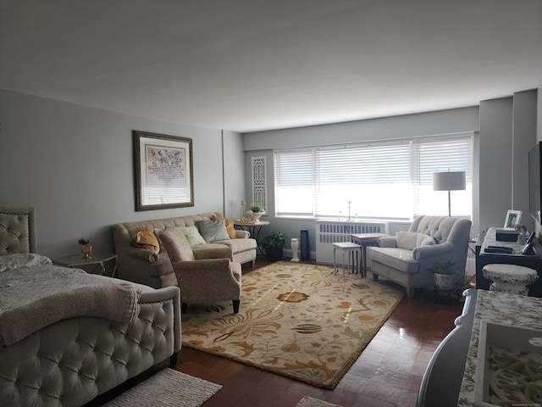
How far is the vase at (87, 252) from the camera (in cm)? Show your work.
Endpoints: (85, 243), (87, 260)
Physical size ~ 21.5 cm
Apparent size = sqrt((87 - 85)**2 + (260 - 243)**2) = 17 px
Focal length ~ 360 px
Depth = focal length * physical size / apparent size = 360 * 21.5 / 17 = 455.3 cm
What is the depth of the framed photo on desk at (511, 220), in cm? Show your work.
Endpoints: (515, 209), (510, 229)
Physical size ~ 24.5 cm
Apparent size = sqrt((515 - 510)**2 + (229 - 209)**2) = 21 px
Depth = focal length * physical size / apparent size = 360 * 24.5 / 21 = 420.0 cm
